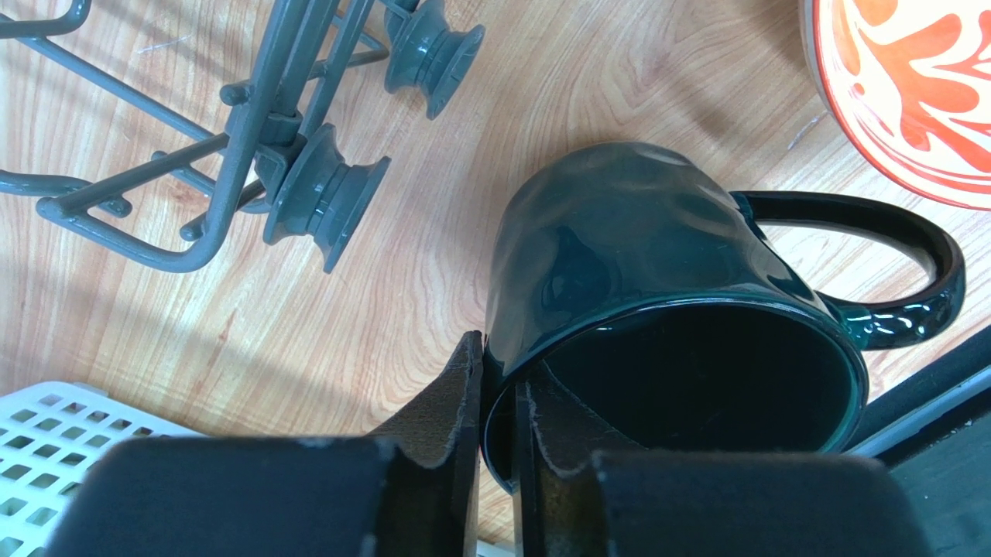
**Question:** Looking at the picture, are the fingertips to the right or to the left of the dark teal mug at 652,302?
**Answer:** left

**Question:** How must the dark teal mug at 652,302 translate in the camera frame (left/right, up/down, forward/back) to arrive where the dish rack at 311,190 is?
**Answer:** left 6.7 centimeters / up 2.3 centimeters / forward 0.6 centimeters

